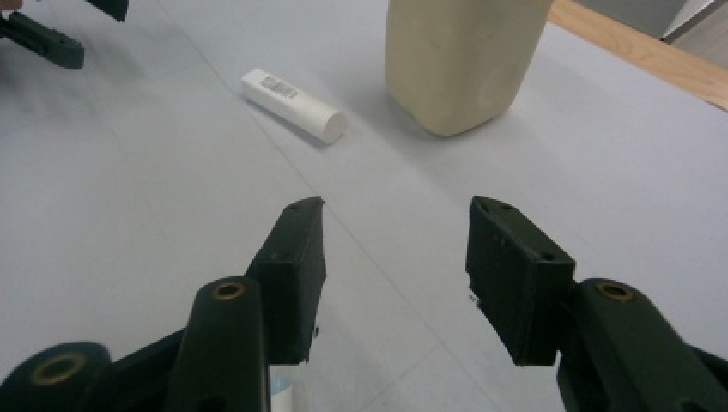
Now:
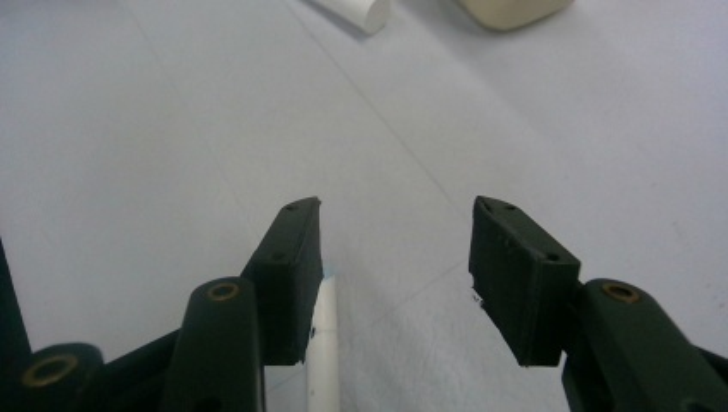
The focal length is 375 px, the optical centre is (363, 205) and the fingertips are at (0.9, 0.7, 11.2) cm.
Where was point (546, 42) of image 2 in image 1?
[488, 144]
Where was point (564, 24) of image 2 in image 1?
[502, 128]
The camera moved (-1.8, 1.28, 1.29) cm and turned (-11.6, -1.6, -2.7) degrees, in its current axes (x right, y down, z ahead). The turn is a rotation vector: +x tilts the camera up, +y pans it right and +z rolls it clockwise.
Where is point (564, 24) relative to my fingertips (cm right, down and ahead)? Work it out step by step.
In image 1: (502, 128)
Lens distortion: small
Without the rotation = (502, 128) rotated by (11.6, 1.6, 2.7) degrees = (529, 51)
Disparity in x = 529 - 564 = -35 px
Pixels from centre = 529 - 363 = 166 px
Depth = (focal length · move right - pixels from centre · move ahead) / disparity = (375 · (-1.8) - 166 · 1.29) / (-35) = (-675 - 214.14) / (-35) = -889.14 / (-35) = 25.4 cm
Right of the camera ≈ 13.8 cm
Down from the camera ≈ -12.4 cm
Offset = (right, down, depth) - fingertips = (13.8, -12.4, 25.4) - (0.9, 0.7, 11.2) = (12.9, -13.1, 14.2) cm
Between the fingers? no
